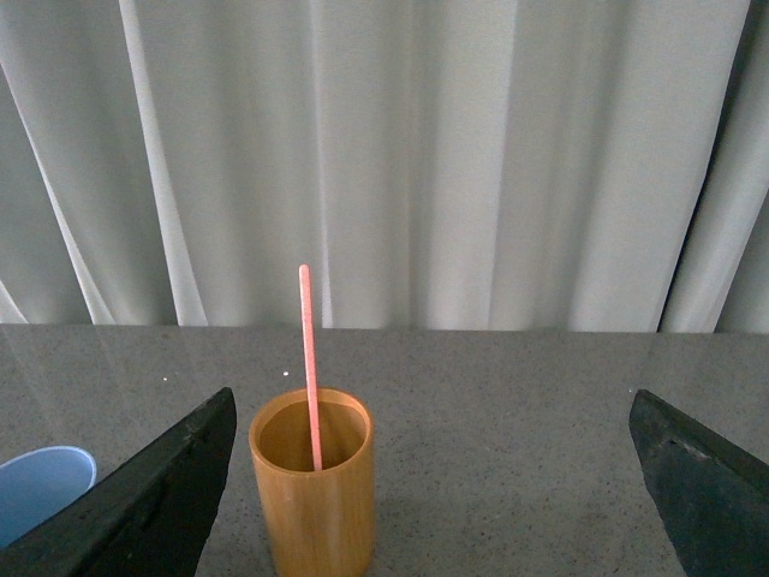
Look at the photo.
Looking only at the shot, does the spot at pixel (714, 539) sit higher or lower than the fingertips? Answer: In the shot, the spot at pixel (714, 539) appears lower than the fingertips.
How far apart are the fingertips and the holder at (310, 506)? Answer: 22.4 cm in a straight line.
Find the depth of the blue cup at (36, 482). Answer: Roughly 32.4 cm from the viewpoint.
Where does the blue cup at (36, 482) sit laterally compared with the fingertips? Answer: Roughly 24.6 cm to the left.
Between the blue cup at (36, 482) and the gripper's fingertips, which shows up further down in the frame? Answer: In the frame, the blue cup at (36, 482) appears further down.
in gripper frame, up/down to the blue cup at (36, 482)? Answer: Should be 20.4 cm down.
